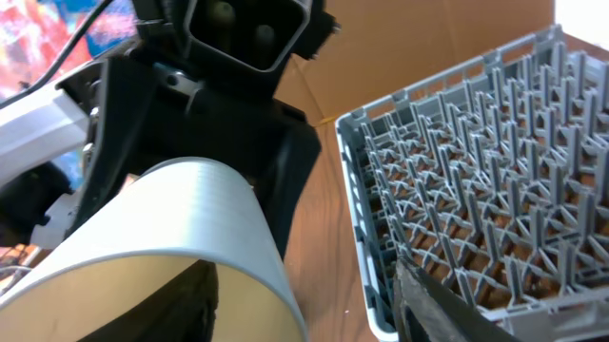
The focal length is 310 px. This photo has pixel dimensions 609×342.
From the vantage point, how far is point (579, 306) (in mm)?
283

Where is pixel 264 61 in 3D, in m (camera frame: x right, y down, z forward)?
(-0.018, -0.053, 0.151)

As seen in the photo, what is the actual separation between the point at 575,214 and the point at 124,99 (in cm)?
52.9

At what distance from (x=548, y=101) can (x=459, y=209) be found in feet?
0.90

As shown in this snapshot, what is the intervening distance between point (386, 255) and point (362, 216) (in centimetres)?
7.3

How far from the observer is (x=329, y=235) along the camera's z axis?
0.60m

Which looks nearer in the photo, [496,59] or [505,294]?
[505,294]

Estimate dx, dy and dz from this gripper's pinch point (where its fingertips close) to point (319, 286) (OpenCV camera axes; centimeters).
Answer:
(3.0, 16.4, 43.0)

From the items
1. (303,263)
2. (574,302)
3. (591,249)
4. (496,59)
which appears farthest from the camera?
(496,59)

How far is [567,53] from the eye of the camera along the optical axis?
56.7cm

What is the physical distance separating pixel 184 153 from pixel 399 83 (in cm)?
79.6

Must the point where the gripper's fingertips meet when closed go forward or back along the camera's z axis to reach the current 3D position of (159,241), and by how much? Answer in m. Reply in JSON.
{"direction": "back", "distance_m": 0.021}

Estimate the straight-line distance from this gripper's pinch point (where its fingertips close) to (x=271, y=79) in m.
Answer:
0.10

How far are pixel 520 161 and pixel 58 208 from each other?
2.154ft

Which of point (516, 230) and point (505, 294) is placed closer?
point (505, 294)

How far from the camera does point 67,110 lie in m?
0.24

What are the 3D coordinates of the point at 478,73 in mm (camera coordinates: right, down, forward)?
(373, -203, 648)

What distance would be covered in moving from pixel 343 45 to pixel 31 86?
0.68 meters

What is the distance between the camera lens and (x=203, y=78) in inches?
6.21

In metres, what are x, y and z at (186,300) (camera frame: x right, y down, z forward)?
(-0.028, 0.032, 0.074)

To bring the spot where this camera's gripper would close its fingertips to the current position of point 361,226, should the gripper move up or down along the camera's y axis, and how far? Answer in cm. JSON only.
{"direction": "down", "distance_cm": 5.0}

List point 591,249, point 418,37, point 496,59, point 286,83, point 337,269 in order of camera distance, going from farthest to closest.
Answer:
point 286,83 → point 418,37 → point 496,59 → point 337,269 → point 591,249

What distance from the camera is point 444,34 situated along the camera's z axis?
76.4 cm

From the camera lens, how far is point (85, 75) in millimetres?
217

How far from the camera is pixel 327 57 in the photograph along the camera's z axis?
2.656 feet

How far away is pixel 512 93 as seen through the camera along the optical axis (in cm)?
56.8

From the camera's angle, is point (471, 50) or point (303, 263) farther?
point (471, 50)
